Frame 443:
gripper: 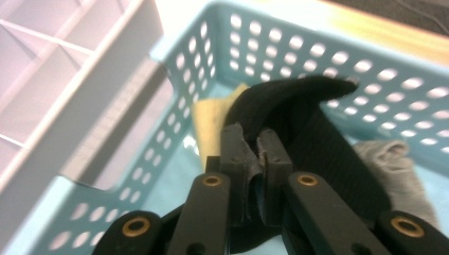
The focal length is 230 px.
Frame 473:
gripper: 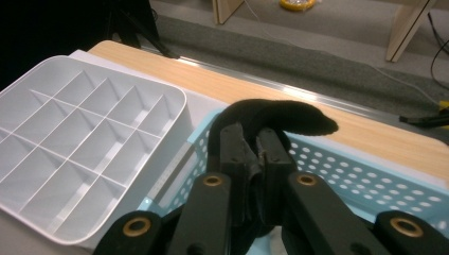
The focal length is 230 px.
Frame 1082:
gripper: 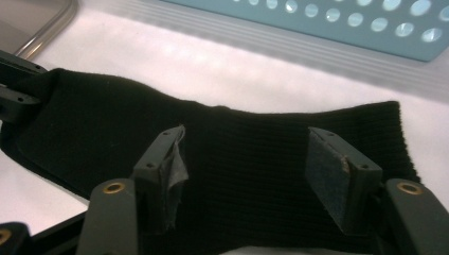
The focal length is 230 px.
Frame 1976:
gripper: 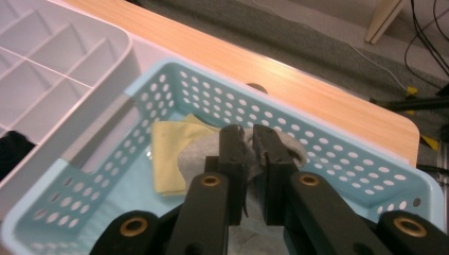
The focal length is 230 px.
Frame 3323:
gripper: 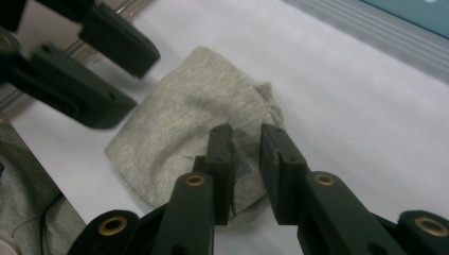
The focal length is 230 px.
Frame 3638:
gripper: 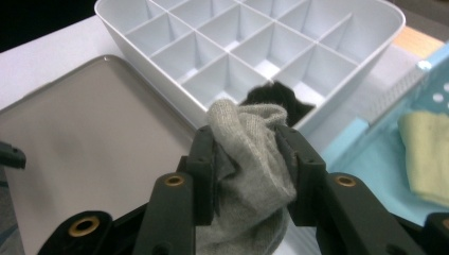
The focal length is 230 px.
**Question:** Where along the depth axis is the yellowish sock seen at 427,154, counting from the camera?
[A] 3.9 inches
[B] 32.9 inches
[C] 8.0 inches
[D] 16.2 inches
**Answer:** [C] 8.0 inches

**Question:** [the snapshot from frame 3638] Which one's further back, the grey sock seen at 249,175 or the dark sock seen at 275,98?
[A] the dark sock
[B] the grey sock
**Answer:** [A] the dark sock

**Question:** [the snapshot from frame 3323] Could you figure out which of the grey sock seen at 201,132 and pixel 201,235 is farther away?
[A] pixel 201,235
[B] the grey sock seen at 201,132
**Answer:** [B] the grey sock seen at 201,132

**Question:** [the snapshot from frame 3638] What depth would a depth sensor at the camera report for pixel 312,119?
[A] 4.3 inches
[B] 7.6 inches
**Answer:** [B] 7.6 inches

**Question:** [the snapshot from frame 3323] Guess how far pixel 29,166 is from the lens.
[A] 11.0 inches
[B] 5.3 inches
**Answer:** [A] 11.0 inches

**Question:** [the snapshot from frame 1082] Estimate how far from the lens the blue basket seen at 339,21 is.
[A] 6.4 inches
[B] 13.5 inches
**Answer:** [A] 6.4 inches

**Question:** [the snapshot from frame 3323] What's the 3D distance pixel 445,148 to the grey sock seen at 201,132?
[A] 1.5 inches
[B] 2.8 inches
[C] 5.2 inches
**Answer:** [C] 5.2 inches

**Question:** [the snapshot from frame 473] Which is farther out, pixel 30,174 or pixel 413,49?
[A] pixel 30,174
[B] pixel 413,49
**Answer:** [B] pixel 413,49

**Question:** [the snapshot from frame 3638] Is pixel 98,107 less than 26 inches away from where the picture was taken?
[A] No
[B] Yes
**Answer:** [B] Yes

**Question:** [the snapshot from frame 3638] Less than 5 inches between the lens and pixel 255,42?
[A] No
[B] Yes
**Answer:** [A] No

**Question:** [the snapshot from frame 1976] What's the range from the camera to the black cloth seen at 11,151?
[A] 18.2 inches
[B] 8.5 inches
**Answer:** [B] 8.5 inches

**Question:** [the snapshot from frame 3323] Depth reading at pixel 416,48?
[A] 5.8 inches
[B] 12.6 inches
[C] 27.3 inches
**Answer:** [A] 5.8 inches

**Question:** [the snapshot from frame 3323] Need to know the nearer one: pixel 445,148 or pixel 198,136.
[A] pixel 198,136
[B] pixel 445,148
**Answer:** [A] pixel 198,136

